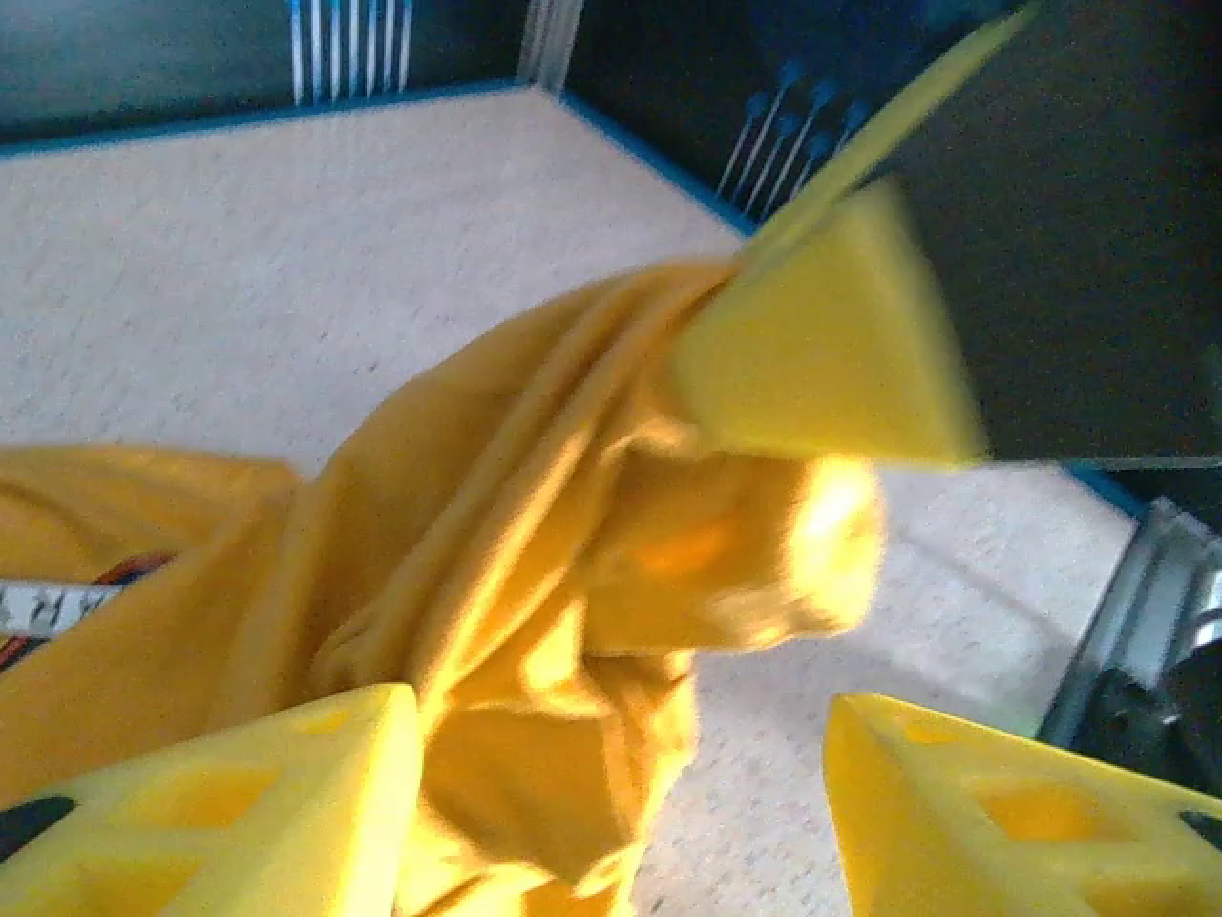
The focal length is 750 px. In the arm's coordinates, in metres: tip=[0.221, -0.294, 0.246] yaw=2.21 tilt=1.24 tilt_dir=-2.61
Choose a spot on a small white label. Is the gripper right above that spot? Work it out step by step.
Small white label: pixel (35, 610)
Going straight down, the gripper lands: below the image
Gap right in the image ~ -0.161 m
Gap up in the image ~ 0.096 m
Image right, in the arm's axes = (cos(yaw), sin(yaw)) = (cos(2.21), sin(2.21)) = (-0.597, 0.803)
Image up, in the arm's axes = (-sin(yaw), cos(yaw)) = (-0.803, -0.597)
Move = gap right * image right + gap up * image up = -0.161 * (-0.597, 0.803) + 0.096 * (-0.803, -0.597) = (0.019, -0.187) m
New position = tip + move = (0.221, -0.294) + (0.019, -0.187) = (0.240, -0.481) m
Distance to move = sqrt(0.019**2 + (-0.187)**2) = 0.188 m
Lined up (within 0.02 m)? 0.188 >= 0.02, so no
